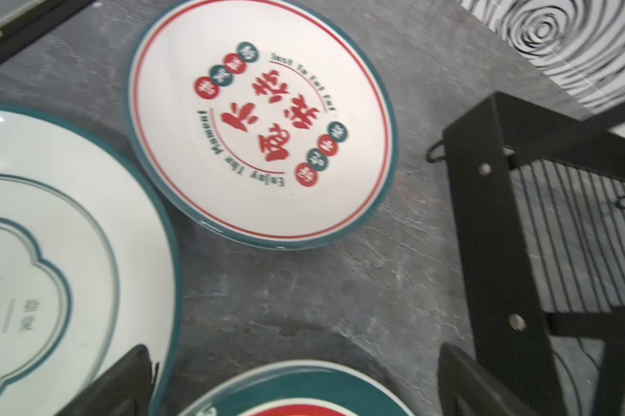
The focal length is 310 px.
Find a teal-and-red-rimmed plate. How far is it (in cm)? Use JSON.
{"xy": [260, 114], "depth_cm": 23.8}
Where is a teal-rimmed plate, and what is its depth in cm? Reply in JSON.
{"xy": [21, 276], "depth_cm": 15.6}
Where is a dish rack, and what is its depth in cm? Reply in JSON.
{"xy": [598, 250], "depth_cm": 31.9}
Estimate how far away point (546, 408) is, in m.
0.166
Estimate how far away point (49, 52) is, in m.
0.207
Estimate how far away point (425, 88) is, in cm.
32.2
